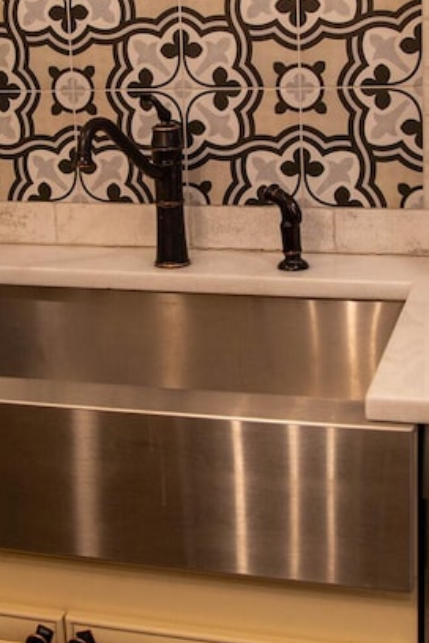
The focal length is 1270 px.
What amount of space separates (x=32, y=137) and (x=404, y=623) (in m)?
1.19

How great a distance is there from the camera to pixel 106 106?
235 centimetres

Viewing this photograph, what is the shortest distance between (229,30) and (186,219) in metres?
0.36

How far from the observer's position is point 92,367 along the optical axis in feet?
7.62

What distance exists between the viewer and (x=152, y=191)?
7.83 ft

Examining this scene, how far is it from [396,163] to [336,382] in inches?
15.8

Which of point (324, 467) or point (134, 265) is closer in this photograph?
point (324, 467)

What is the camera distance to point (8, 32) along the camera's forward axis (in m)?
2.36

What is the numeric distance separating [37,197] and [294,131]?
53cm

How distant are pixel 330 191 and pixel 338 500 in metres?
0.78

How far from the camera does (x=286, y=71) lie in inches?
87.9

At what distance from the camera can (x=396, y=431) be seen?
62.1 inches

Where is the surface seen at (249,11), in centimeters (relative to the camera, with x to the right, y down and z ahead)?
(6, -55, 222)

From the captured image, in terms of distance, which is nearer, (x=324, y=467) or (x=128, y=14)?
(x=324, y=467)

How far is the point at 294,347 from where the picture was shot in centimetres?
218

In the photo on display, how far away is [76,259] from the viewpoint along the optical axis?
2340 millimetres

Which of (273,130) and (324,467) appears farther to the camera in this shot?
(273,130)

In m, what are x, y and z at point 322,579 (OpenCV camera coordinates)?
(0.14, 0.33, 1.67)

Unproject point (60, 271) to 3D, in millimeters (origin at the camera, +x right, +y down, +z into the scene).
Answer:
(-276, -90, 2273)

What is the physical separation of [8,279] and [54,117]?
326mm

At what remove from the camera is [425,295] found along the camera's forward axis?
2.00 metres
